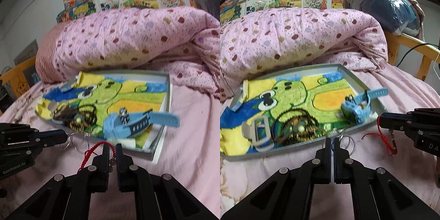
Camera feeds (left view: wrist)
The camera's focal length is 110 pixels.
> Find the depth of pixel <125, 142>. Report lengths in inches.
5.4 inches
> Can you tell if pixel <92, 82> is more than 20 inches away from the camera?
No
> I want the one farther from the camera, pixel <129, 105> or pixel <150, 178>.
Pixel <129, 105>
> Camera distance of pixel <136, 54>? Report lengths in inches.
11.0 inches
